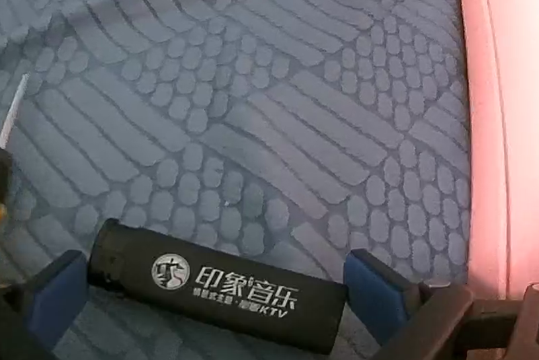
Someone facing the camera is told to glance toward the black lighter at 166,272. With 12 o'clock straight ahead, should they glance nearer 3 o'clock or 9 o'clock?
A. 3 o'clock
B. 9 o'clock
A
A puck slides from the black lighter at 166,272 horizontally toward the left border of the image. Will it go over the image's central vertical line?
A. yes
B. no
B
